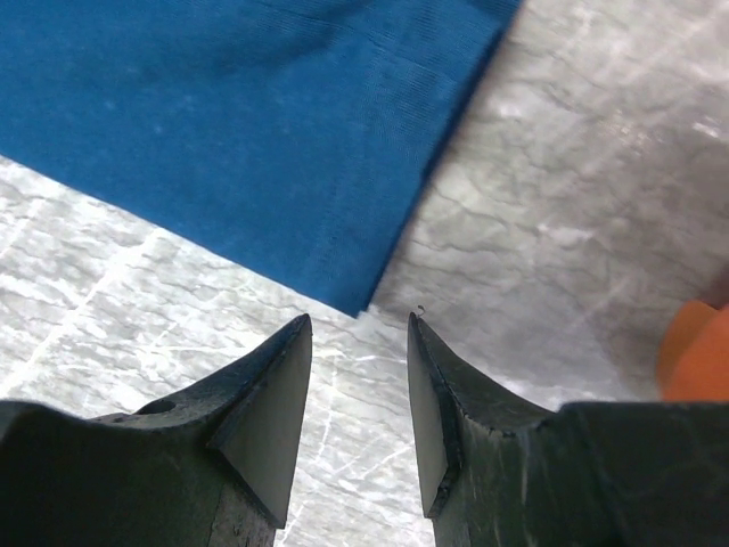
Q1. How far is the table at (570,205) from where the picture was taken in cm? Number only.
A1. 14.4

Q2. Which has the larger depth value, the t-shirt at (228,125) or the orange basket at (697,353)?
A2. t-shirt

Q3. Give me the depth of the spot at pixel (165,140). [cm] Number only.
A3. 15.6

Q4. Please give distance of the spot at pixel (51,341) from the orange basket at (697,353). [cm] Number only.
A4. 26.8

Q5. Next: depth of the spot at pixel (51,341) minus depth of the spot at pixel (24,145). [cm] Number only.
A5. 5.2

Q6. Roughly how far is the spot at pixel (24,145) from the table at (570,205) in the actual scene in cm? Number only.
A6. 19.8

